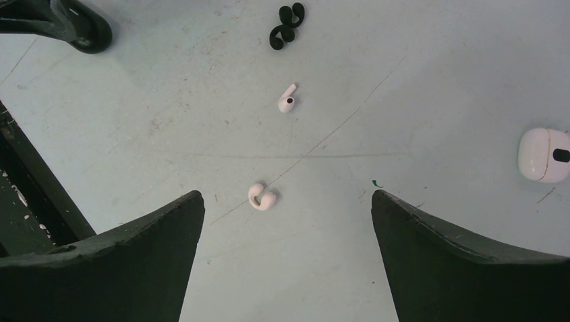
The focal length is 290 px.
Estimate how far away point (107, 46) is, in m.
0.284
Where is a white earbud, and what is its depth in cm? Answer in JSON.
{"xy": [262, 206], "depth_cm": 27.9}
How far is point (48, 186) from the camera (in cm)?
28.2
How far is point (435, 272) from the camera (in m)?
0.084
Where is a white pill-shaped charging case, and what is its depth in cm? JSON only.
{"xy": [545, 142], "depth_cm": 27.9}
